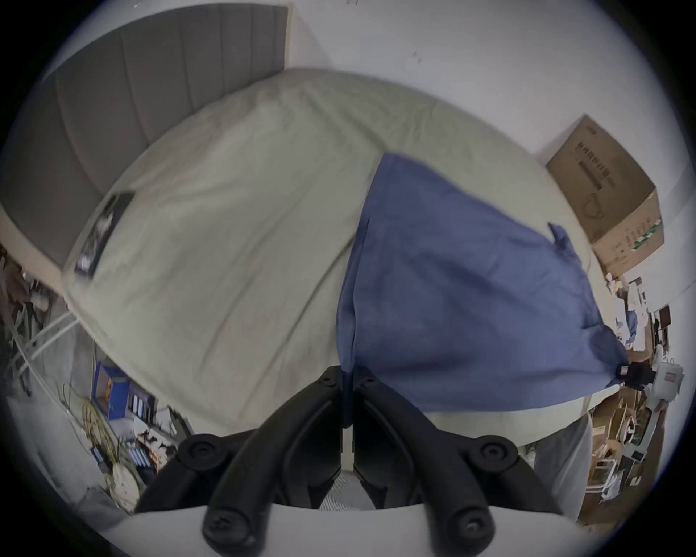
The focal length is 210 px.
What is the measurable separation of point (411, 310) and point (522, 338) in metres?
0.164

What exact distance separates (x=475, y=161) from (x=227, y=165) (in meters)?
0.483

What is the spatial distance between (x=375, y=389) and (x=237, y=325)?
0.406 ft

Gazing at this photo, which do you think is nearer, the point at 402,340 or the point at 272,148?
the point at 402,340

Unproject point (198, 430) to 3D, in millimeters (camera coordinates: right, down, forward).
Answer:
(-120, 121, 106)

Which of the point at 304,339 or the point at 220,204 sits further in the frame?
the point at 220,204

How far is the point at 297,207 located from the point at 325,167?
85mm

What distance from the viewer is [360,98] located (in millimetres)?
412

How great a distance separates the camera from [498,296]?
0.682 feet

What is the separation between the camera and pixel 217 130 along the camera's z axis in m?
0.269

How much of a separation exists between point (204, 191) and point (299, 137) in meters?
0.171

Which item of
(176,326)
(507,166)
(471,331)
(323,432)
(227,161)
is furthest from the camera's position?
(507,166)

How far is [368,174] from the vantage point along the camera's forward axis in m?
0.255

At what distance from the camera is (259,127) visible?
0.920 feet

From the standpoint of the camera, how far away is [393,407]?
0.217 feet

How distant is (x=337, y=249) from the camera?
0.195m

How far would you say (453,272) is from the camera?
20.9cm

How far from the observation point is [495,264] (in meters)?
0.225

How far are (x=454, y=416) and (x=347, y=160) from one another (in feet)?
1.090

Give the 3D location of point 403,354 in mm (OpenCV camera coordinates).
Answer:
(46, 62, 161)

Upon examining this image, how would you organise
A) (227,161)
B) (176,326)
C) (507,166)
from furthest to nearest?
1. (507,166)
2. (227,161)
3. (176,326)

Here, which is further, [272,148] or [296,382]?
[272,148]

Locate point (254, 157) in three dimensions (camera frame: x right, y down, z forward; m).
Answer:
(-0.134, -0.174, 0.241)
